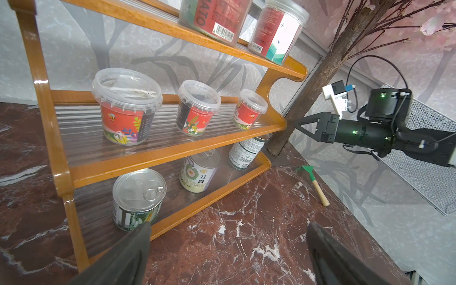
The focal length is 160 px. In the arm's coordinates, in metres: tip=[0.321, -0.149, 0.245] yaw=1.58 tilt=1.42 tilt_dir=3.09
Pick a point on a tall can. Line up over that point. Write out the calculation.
Tall can: at (201, 163)
Where the gripper would land: below the picture
Error right in the picture: about 0.005 m
Error up in the picture: about 0.185 m
Picture right, in the arm's axes = (cos(yaw), sin(yaw)) = (cos(1.58), sin(1.58)) = (-0.009, 1.000)
Picture up, in the arm's axes = (-sin(yaw), cos(yaw)) = (-1.000, -0.009)
Move = error right * picture right + error up * picture up = 0.005 * (-0.009, 1.000) + 0.185 * (-1.000, -0.009) = (-0.185, 0.003) m
New position = tip + move = (0.321, -0.149) + (-0.185, 0.003) = (0.136, -0.146) m
Distance to move = sqrt((-0.185)^2 + 0.003^2) = 0.185 m
Lined up to begin with (within 0.02 m)? 0.185 >= 0.02, so no
